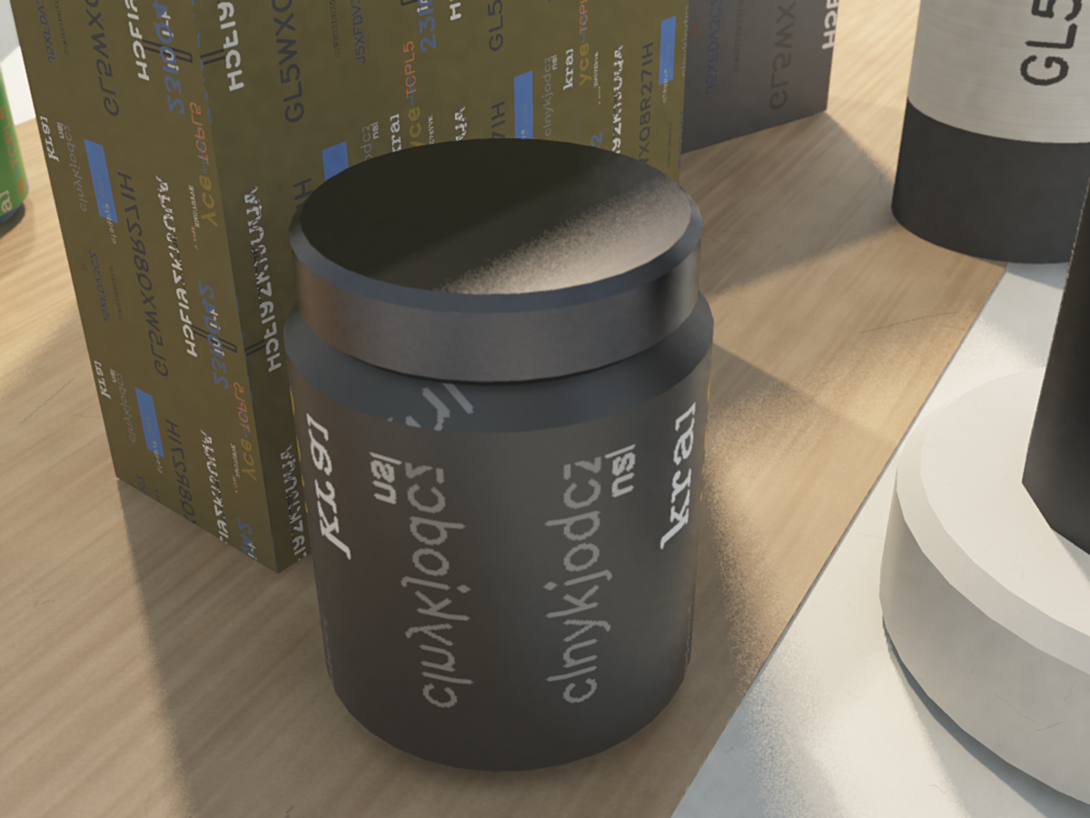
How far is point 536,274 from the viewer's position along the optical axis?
18.5 cm

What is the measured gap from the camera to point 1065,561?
0.228m

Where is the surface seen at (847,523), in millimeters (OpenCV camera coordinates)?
(69, 26, 293)

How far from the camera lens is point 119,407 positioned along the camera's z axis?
29.3 cm

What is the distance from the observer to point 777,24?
49.1cm

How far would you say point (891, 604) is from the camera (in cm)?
25.5

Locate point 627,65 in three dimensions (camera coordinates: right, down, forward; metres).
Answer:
(0.020, -0.084, 0.317)

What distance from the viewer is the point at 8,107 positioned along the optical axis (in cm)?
43.0

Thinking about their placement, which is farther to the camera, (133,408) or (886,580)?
(133,408)

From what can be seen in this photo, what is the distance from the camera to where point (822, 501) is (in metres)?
0.301

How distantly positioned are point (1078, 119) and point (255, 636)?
0.922 feet

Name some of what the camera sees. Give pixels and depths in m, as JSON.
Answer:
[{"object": "jar", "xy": [501, 443], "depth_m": 0.188}]

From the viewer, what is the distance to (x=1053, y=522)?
23.5cm

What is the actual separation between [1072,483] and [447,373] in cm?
11.7

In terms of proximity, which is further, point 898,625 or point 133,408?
point 133,408

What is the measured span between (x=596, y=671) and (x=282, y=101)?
117mm

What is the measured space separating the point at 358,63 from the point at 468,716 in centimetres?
12.4

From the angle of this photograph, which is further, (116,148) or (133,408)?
(133,408)
